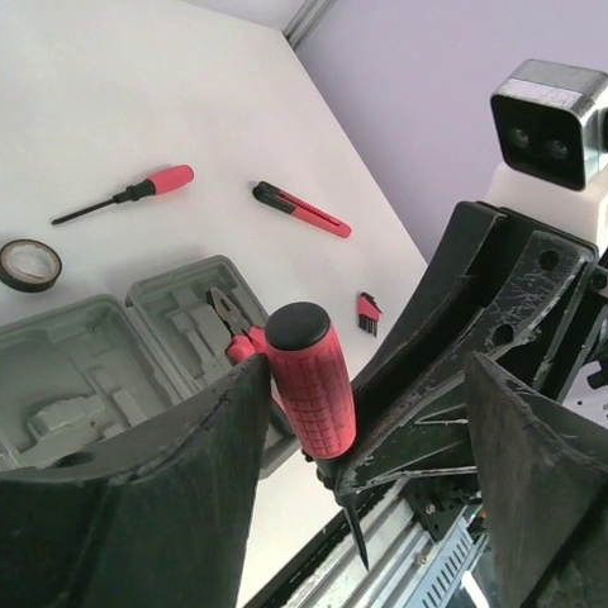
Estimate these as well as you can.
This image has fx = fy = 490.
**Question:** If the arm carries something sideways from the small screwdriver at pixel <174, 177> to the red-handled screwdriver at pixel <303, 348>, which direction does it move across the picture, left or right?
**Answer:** Right

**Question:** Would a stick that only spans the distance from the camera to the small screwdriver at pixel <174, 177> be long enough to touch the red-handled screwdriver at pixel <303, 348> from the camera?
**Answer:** Yes

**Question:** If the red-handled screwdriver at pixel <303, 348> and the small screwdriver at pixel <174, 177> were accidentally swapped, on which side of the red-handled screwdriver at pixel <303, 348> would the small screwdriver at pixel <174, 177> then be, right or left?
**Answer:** Right

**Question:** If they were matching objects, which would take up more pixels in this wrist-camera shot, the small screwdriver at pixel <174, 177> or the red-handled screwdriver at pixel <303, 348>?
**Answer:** The red-handled screwdriver

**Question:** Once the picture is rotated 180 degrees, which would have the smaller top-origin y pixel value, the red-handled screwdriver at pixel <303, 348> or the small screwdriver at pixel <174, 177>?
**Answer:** The red-handled screwdriver

